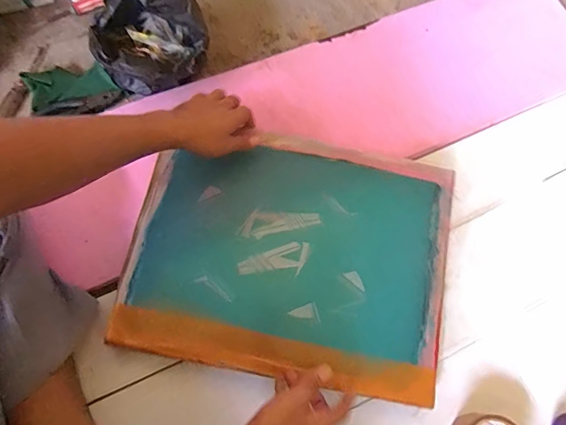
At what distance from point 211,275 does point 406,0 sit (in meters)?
0.638

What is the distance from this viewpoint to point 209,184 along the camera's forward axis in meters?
0.623

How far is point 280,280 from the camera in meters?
0.605

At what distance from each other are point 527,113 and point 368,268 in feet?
1.363

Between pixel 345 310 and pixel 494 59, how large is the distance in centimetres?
53.7

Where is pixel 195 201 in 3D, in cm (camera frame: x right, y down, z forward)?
(-12.8, -1.7, 62.0)

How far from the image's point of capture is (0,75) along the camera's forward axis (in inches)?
27.70

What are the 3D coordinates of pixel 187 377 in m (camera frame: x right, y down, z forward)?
(-0.133, 0.229, 0.600)

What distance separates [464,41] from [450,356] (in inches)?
21.80

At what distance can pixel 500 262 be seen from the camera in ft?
2.187

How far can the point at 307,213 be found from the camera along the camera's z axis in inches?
24.74

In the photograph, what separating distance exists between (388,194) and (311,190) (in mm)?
118

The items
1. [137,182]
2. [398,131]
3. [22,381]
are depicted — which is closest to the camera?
[22,381]

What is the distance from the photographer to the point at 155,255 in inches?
23.79

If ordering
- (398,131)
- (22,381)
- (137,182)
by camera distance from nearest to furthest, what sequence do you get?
(22,381) < (137,182) < (398,131)

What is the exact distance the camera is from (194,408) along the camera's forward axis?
0.589m

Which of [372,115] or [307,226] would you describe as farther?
[372,115]

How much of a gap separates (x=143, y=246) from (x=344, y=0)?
588 millimetres

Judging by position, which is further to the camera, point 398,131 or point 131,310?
point 398,131

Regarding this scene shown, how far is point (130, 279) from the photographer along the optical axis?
593mm

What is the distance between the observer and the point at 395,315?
59.0cm

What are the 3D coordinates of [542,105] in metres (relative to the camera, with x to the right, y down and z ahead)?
(0.454, -0.187, 0.740)

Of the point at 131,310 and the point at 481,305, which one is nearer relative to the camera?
the point at 131,310
